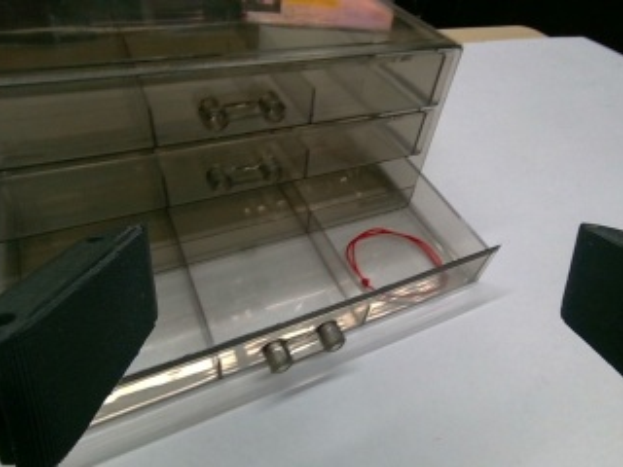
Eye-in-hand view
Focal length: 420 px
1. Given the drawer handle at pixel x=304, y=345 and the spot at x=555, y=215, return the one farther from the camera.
the spot at x=555, y=215
